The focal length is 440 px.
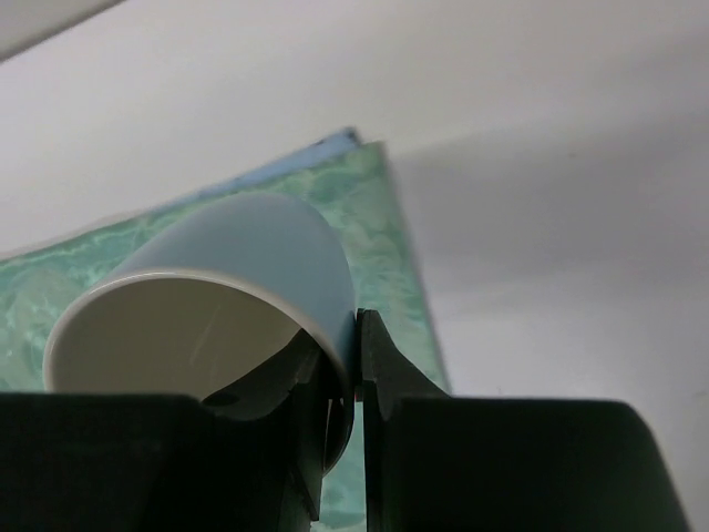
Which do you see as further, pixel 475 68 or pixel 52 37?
pixel 52 37

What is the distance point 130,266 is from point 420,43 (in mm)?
242

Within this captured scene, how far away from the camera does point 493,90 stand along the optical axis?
0.275 meters

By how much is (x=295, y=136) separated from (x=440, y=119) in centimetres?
10.2

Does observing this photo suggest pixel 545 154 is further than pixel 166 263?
Yes

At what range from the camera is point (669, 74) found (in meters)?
0.252

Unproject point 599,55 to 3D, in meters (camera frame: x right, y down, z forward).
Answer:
(0.142, -0.124, 0.259)

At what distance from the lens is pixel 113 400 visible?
33 mm

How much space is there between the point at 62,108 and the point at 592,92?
0.393m

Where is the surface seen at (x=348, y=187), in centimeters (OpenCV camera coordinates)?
(-1.1, -5.2, 30.2)

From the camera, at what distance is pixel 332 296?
132mm

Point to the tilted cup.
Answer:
[222,288]

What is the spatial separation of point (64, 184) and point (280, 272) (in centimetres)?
33.8

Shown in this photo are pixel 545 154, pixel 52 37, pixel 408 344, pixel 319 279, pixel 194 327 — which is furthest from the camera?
pixel 52 37

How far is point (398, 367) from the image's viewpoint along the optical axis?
0.305 ft

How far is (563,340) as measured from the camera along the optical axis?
0.287 metres

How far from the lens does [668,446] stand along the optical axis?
0.281 meters

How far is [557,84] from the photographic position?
10.48 inches
